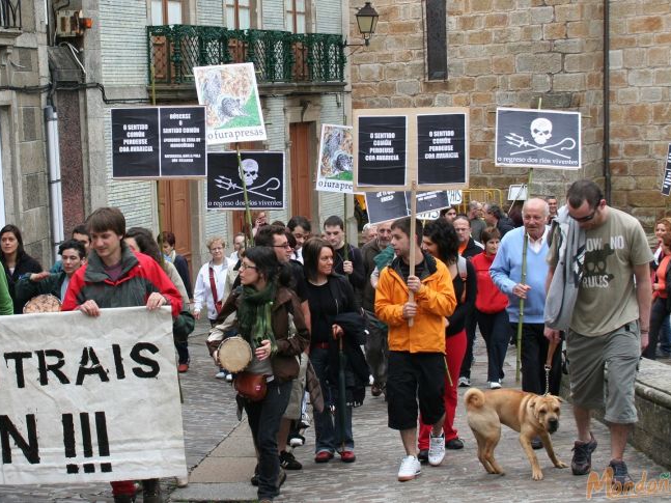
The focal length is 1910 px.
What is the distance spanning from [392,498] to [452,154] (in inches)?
127

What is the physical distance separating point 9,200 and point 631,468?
527 inches

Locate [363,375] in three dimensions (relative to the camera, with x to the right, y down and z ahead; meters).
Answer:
(0.20, 0.88, 13.45)

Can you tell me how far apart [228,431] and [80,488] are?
3279mm

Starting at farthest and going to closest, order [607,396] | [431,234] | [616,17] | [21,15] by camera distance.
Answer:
[616,17] > [21,15] > [431,234] > [607,396]

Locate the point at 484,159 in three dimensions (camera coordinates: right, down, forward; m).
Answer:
(3.36, -2.08, 42.90)

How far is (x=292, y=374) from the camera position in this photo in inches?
442

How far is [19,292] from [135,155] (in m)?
2.50

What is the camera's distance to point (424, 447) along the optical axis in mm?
12582

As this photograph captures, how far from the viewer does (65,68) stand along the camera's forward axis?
25698 mm

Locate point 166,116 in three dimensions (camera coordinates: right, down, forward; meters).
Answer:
(-1.51, -1.20, 17.04)

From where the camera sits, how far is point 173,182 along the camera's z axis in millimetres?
29944

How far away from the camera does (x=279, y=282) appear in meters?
11.4

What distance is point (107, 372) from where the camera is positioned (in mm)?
10262

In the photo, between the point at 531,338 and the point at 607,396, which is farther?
the point at 531,338

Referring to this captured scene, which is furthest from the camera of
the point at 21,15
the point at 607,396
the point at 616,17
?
the point at 616,17

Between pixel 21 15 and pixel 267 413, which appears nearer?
pixel 267 413

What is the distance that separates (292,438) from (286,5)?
75.2 feet

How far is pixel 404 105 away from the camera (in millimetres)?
44127

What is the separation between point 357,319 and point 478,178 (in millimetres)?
30069

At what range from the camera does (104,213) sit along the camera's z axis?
1024 centimetres

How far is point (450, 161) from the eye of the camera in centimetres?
1350

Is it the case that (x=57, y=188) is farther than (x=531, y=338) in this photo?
Yes
